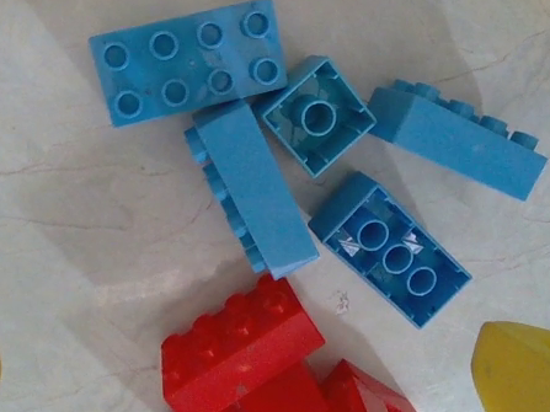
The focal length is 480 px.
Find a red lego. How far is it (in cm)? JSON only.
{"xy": [240, 347], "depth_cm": 18.3}
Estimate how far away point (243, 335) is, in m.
0.185
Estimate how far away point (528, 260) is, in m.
0.232
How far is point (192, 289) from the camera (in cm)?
20.7
